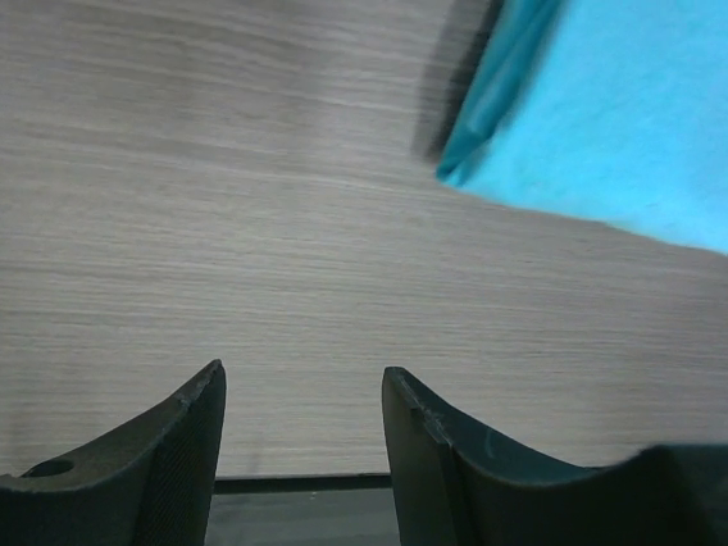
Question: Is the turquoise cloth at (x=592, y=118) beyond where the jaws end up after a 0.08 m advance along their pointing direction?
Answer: Yes

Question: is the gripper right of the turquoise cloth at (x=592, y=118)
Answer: No

